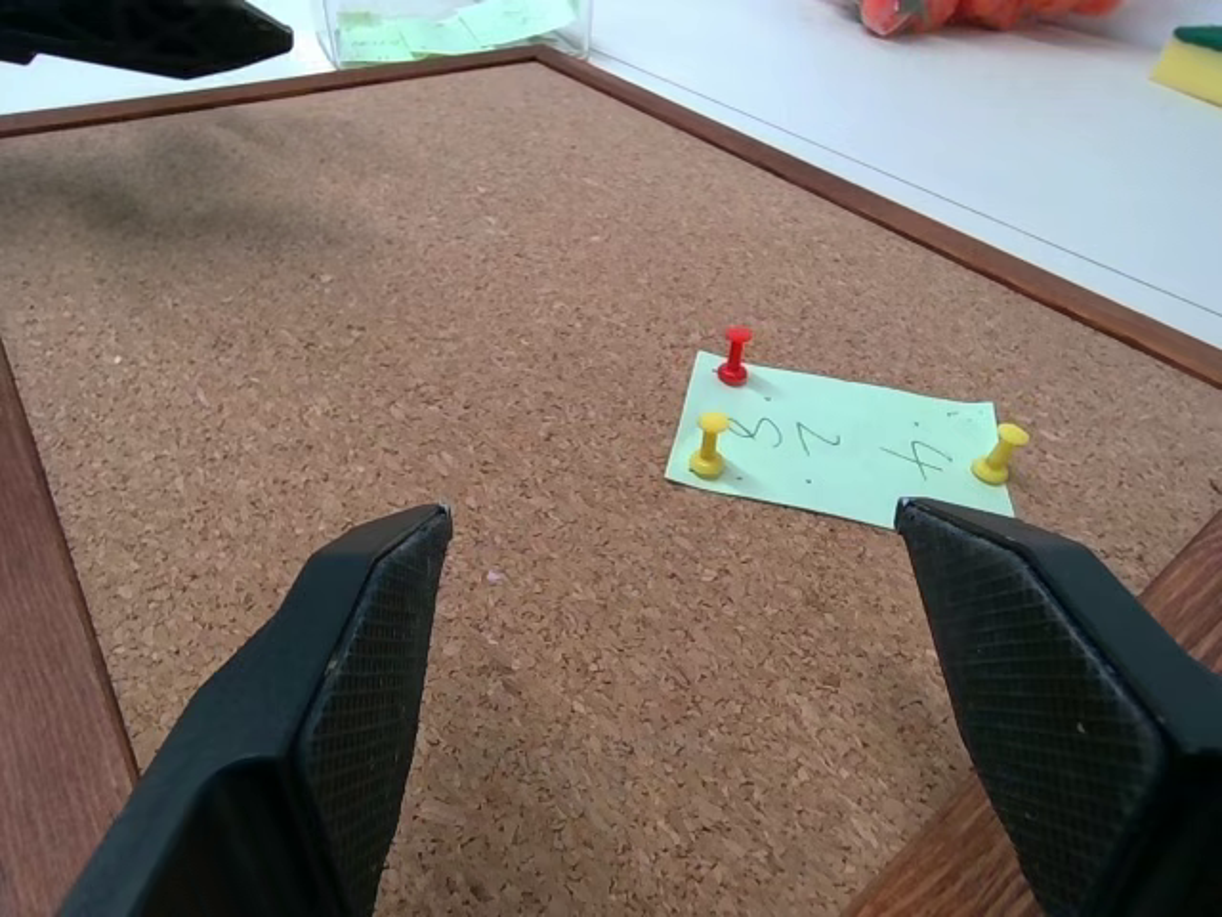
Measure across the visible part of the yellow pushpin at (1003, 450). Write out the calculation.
Physical size ≈ 1.4 cm
Edges: (983, 481), (1019, 427)
Apparent size = √((1019 − 983)² + (481 − 427)²) = 65 px
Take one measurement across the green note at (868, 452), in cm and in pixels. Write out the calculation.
Physical size ≈ 6.6 cm
Edges: (681, 419), (970, 471)
Apparent size = √((970 − 681)² + (471 − 419)²) = 294 px
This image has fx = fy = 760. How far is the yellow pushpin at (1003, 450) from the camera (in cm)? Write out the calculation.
Depth = focal length × physical size / apparent size = 760 × 1.4 / 65 = 16.4 cm
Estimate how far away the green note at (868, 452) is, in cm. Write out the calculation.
Depth = focal length × physical size / apparent size = 760 × 6.6 / 294 = 17.1 cm
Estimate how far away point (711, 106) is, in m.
0.40
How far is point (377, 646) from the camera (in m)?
0.07
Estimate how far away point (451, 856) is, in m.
0.10
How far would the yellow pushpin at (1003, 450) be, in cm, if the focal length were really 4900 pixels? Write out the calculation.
Depth = focal length × physical size / apparent size = 4900 × 1.4 / 65 = 105.5 cm
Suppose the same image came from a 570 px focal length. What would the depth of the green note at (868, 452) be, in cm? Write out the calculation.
Depth = focal length × physical size / apparent size = 570 × 6.6 / 294 = 12.8 cm
